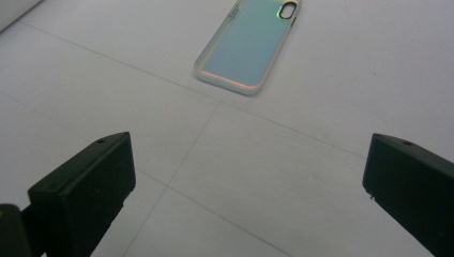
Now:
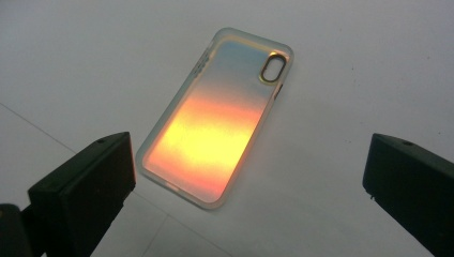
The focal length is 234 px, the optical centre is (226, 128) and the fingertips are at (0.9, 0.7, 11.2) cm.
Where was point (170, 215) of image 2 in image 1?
[222, 101]
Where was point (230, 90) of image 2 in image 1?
[257, 26]
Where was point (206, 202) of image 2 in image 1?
[248, 88]
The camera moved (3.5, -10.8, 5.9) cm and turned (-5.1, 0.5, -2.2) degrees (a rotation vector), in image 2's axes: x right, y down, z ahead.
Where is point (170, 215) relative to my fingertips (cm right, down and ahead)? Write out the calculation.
Match in image 1: (222, 101)
Lens distortion: small
Corrected for the turn = (222, 101) rotated by (5.1, -0.5, 2.2) degrees = (221, 79)
Shift in y = 79 - 215 = -136 px
Pixels from centre = 79 - 128 = -49 px
Depth = (focal length × move down - pixels from centre × move ahead) / shift = (234 × (-10.8) - (-49) × 5.9) / (-136) = (-2527.2 - (-289.1)) / (-136) = -2238.1 / (-136) = 16.5 cm
Right of the camera = (x - centre x) × depth / focal length = (170 - 226) × 16.5 / 234 = -3.9 cm
Down from the camera = (y - centre y) × depth / focal length = (215 - 128) × 16.5 / 234 = 6.1 cm
Offset = (right, down, depth) - fingertips = (-3.9, 6.1, 16.5) - (0.9, 0.7, 11.2) = (-4.8, 5.4, 5.3) cm
Between the fingers? no
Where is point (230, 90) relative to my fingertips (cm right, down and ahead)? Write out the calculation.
Match in image 1: (257, 26)
Lens distortion: small
Corrected for the turn = (257, 26) rotated by (5.1, -0.5, 2.2) degrees = (261, 2)
Shift in y = 2 - 90 = -88 px
Pixels from centre = 2 - 128 = -126 px
Depth = (focal length × move down - pixels from centre × move ahead) / shift = (234 × (-10.8) - (-126) × 5.9) / (-88) = (-2527.2 - (-743.4)) / (-88) = -1783.8 / (-88) = 20.3 cm
Right of the camera = (x - centre x) × depth / focal length = (230 - 226) × 20.3 / 234 = 0.3 cm
Down from the camera = (y - centre y) × depth / focal length = (90 - 128) × 20.3 / 234 = -3.3 cm
Offset = (right, down, depth) - fingertips = (0.3, -3.3, 20.3) - (0.9, 0.7, 11.2) = (-0.6, -4.0, 9.1) cm
Between the fingers? no
